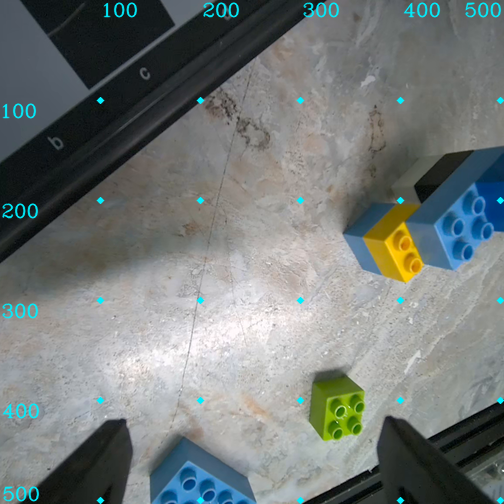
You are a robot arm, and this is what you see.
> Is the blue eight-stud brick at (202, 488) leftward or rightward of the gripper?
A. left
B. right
A. left
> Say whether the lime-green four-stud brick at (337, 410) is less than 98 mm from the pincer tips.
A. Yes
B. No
B. No
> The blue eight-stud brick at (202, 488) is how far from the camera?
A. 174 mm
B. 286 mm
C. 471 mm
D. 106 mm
A. 174 mm
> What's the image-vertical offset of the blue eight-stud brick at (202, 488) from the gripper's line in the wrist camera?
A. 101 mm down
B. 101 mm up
A. 101 mm down
